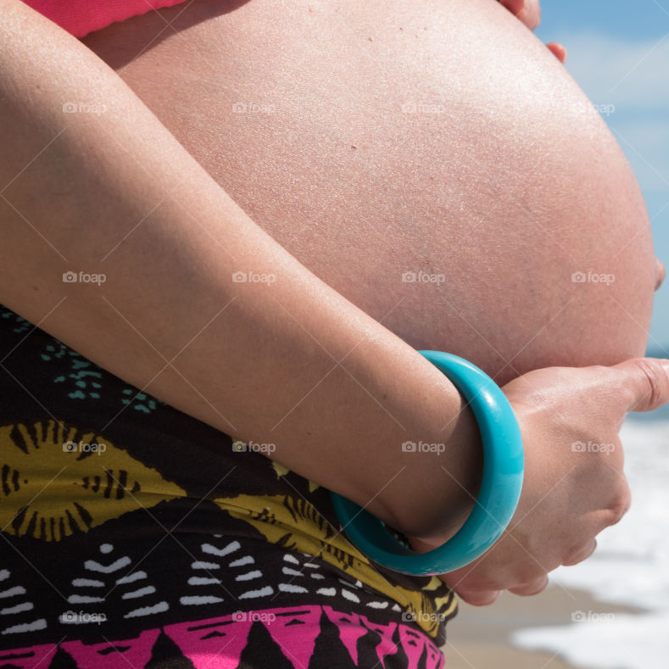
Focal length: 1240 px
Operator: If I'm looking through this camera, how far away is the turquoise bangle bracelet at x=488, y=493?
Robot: 17.6 inches.
